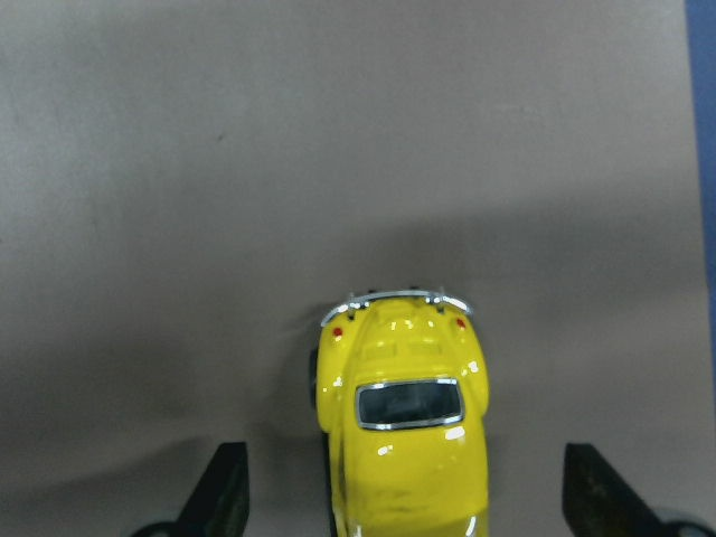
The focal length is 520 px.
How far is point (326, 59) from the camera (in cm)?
13.8
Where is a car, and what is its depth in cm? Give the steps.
Position in the image: (401, 385)
Opposite edges: (317, 412), (484, 412)
Span in the image = 484 - 317 = 167 px
True span ≈ 4.2 cm
Depth = focal length * true span / span in the image = 520 * 4.2 / 167 = 13.1 cm
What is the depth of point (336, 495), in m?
0.130
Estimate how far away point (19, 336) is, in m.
0.147
